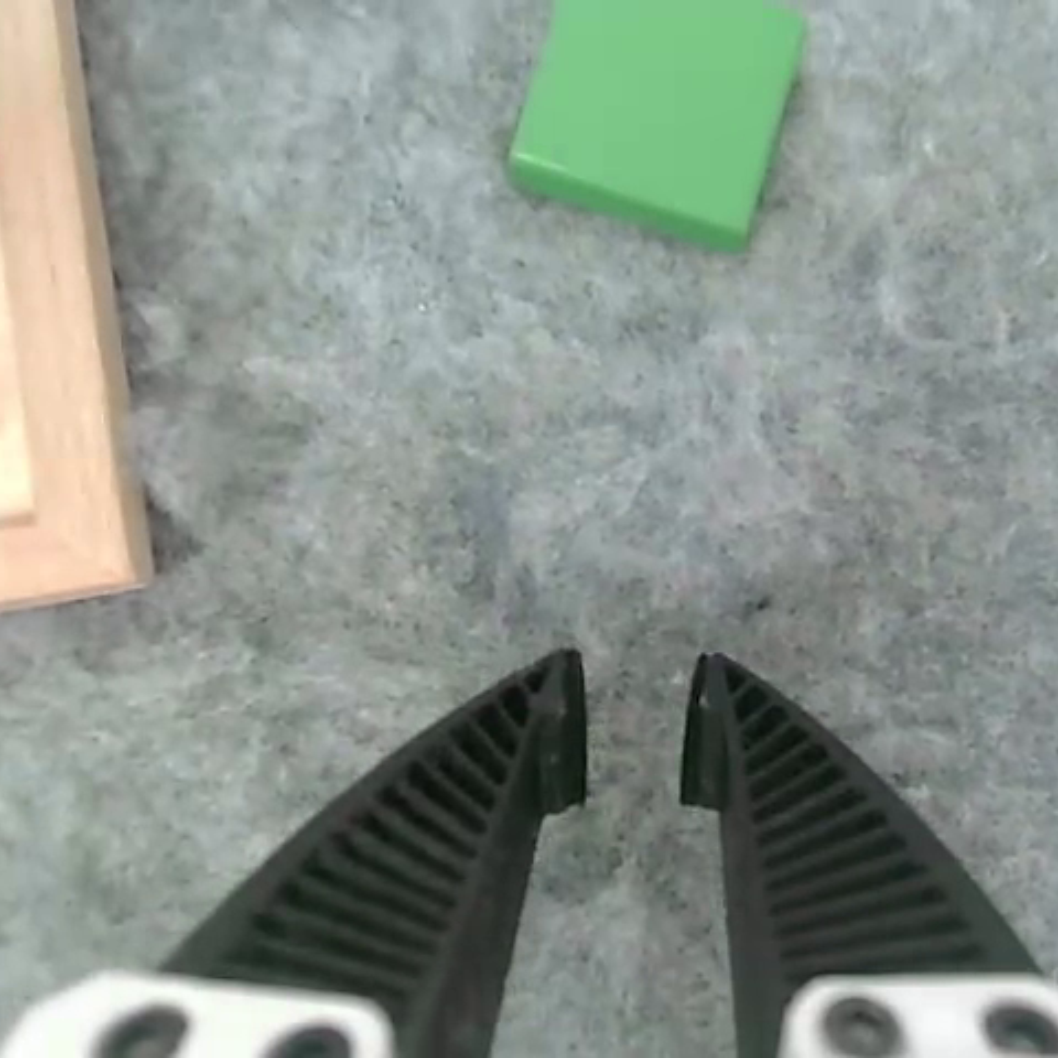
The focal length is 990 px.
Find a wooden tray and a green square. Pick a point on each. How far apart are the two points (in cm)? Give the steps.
Wooden tray: pixel (65, 331), depth ≈ 13.2 cm
Green square: pixel (662, 100), depth ≈ 14.3 cm
Difference in the image plane ≈ 8.7 cm
Depth difference = 14.3 - 13.2 = 1.1 cm
Distance = √(difference in the image plane² + depth difference²) = √(8.7² + 1.1²) = 8.8 cm
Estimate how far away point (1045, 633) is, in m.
0.16
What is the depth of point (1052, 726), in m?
0.15
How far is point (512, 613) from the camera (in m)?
0.14
